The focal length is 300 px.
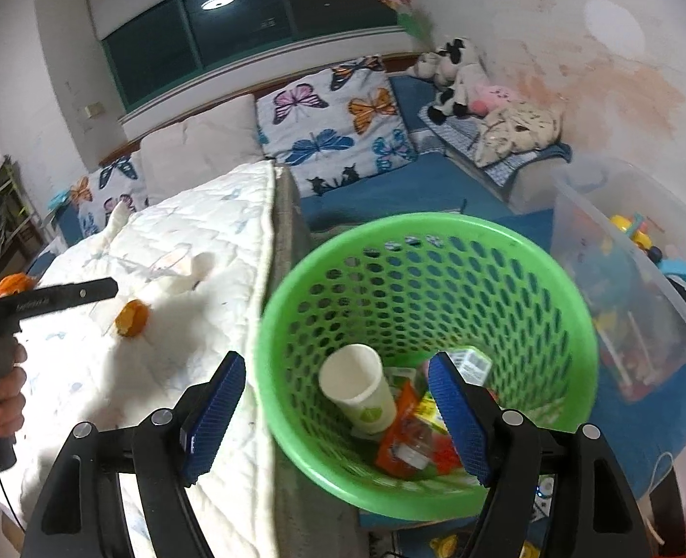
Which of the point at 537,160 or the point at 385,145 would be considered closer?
the point at 537,160

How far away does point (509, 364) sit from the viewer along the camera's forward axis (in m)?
0.300

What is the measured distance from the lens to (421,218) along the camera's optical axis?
0.295m

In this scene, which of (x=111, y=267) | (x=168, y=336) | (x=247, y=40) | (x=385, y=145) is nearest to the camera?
(x=168, y=336)

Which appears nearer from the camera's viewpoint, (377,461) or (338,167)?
(377,461)

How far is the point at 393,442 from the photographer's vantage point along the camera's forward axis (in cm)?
29.5

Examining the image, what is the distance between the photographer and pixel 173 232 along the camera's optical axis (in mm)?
437

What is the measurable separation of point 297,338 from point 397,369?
0.192 meters

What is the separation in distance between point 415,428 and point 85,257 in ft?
2.389

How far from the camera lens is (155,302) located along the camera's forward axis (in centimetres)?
30.7

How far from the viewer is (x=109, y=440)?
56 mm

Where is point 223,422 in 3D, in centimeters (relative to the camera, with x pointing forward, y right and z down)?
(8.6, -3.9, 4.8)

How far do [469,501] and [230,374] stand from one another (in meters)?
0.145

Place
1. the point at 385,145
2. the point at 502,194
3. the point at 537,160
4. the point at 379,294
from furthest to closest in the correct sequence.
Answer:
the point at 385,145 > the point at 502,194 > the point at 537,160 > the point at 379,294

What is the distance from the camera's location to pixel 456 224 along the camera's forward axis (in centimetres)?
28.7

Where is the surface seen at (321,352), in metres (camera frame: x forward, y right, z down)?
(0.307, -0.022, 0.077)

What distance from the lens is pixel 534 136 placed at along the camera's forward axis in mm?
635

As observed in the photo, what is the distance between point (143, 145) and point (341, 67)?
928 millimetres

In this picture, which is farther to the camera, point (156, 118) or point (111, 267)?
point (156, 118)

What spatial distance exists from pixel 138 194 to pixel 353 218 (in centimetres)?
100.3

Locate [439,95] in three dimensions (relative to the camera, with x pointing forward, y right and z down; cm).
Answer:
(105.6, 40.9, -77.1)

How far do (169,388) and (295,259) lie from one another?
20.5 cm

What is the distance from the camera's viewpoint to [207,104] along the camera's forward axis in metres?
1.568
